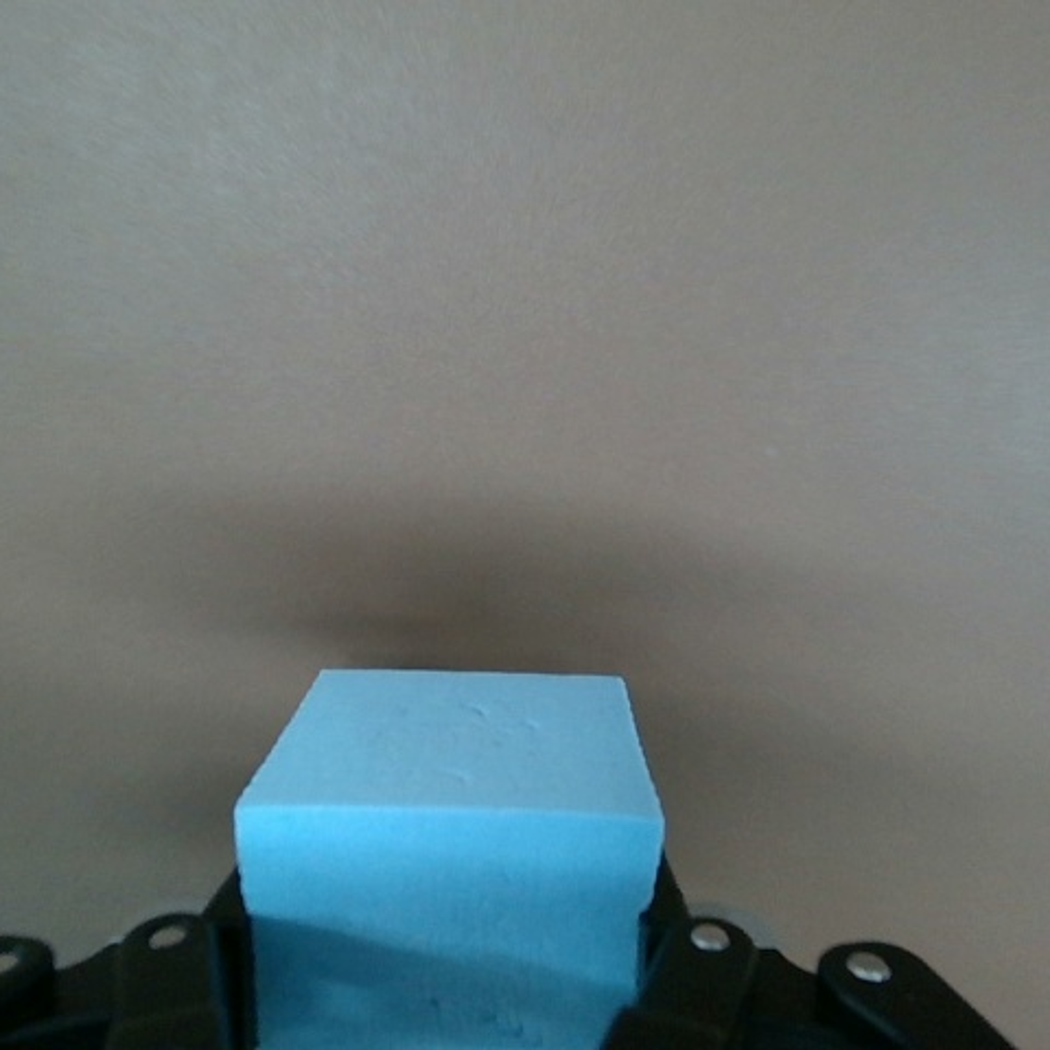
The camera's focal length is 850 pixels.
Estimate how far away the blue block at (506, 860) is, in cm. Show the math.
True span ≈ 5.8 cm
Edges: (239, 860), (659, 860)
Span in pixels = 659 - 239 = 420 px
Depth = focal length · true span / span in pixels = 850 · 5.8 / 420 = 11.7 cm
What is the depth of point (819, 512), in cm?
21.2
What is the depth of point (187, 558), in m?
0.192
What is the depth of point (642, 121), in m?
0.182
